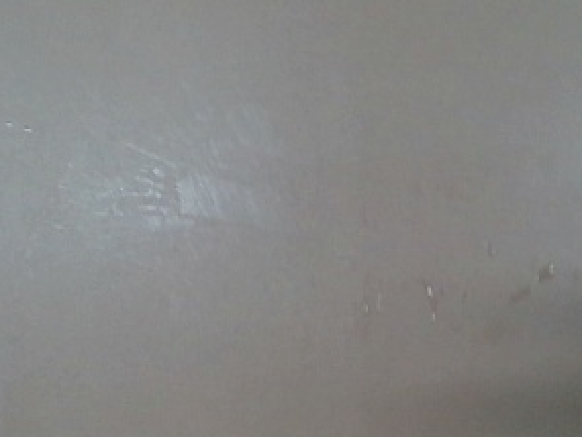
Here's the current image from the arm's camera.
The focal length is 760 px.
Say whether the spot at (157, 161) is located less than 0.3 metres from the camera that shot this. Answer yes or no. No.
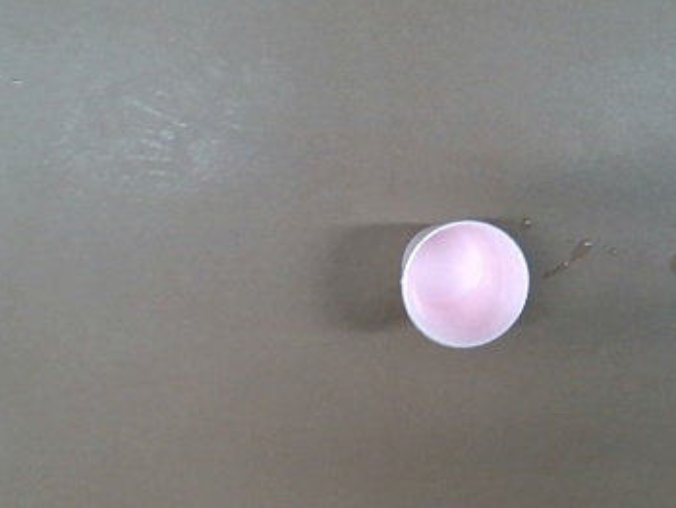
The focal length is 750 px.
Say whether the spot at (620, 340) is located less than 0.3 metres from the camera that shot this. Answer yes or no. No.
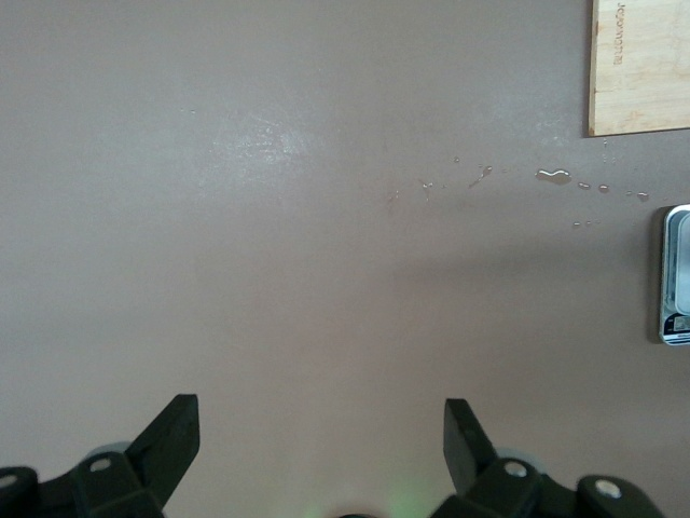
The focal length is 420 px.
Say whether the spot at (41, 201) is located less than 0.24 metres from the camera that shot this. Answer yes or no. No.
